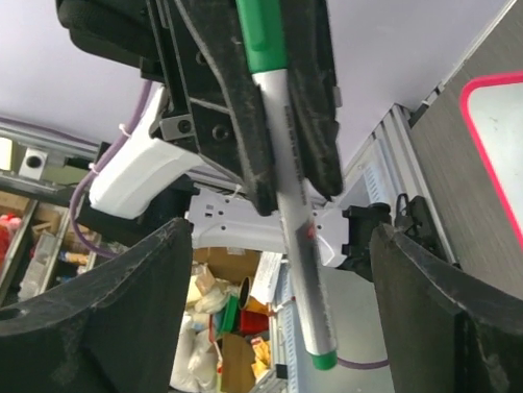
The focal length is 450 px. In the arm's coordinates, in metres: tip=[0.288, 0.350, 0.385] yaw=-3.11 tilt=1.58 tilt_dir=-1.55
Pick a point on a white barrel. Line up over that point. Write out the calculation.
White barrel: pixel (285, 188)
Where the gripper would land: right of the image
Gap right in the image ~ 0.023 m (measured in the arm's xy plane; from this camera angle, the point appears left of the landing spot)
Gap up in the image ~ -0.004 m
Image right, in the arm's axes = (cos(yaw), sin(yaw)) = (cos(-3.11), sin(-3.11)) = (-1.000, -0.032)
Image up, in the arm's axes = (-sin(yaw), cos(yaw)) = (0.032, -1.000)
Move = gap right * image right + gap up * image up = 0.023 * (-1.000, -0.032) + (-0.004) * (0.032, -1.000) = (-0.023, 0.003) m
New position = tip + move = (0.288, 0.350) + (-0.023, 0.003) = (0.265, 0.353) m
Length of the move = sqrt((-0.023)**2 + 0.003**2) = 0.023 m
Lined up before the move (within 0.02 m)? 0.023 >= 0.02, so no
